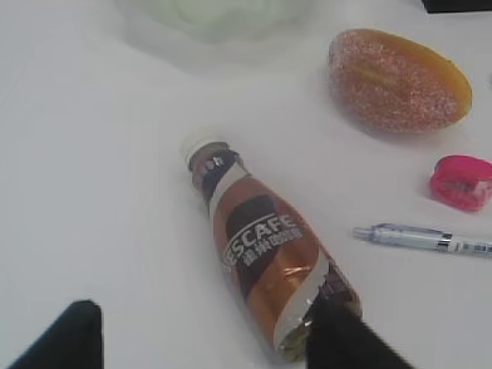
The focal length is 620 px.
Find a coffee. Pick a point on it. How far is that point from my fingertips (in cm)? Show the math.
Where the fingertips would meet: at (205, 344), depth ≈ 12.0 cm
Coffee: at (262, 251), depth ≈ 35.0 cm
Forward = object depth - fingertip depth = 35.0 - 12.0 = 23.0 cm
Right of the fingertips ≈ 3.7 cm
Down from the fingertips ≈ 0.8 cm
Total distance = sqrt(forward^2 + right^2 + down^2) = sqrt(23.0^2 + 3.7^2 + 0.8^2) = 23.3 cm
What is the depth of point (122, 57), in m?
0.536
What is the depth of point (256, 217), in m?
0.363
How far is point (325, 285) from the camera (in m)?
0.334
